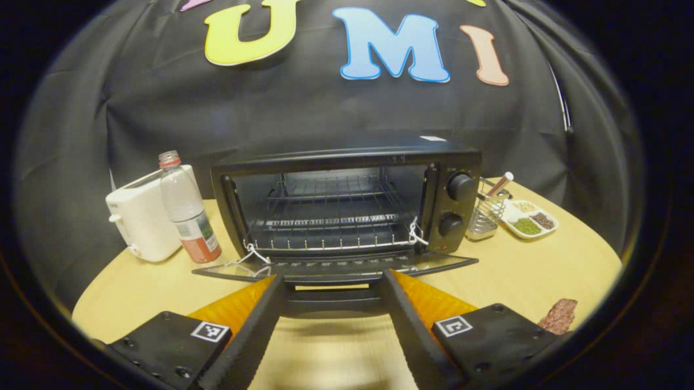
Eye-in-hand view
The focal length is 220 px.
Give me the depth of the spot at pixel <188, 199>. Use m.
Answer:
Approx. 0.237 m
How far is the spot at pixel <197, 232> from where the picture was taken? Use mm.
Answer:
Approx. 255 mm
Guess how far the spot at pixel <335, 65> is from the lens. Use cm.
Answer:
Approx. 48.1 cm
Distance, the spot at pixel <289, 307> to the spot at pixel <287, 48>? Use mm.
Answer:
Approx. 661 mm
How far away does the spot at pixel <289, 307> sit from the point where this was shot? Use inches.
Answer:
Approx. 5.3 in
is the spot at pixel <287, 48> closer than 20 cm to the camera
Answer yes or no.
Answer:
No
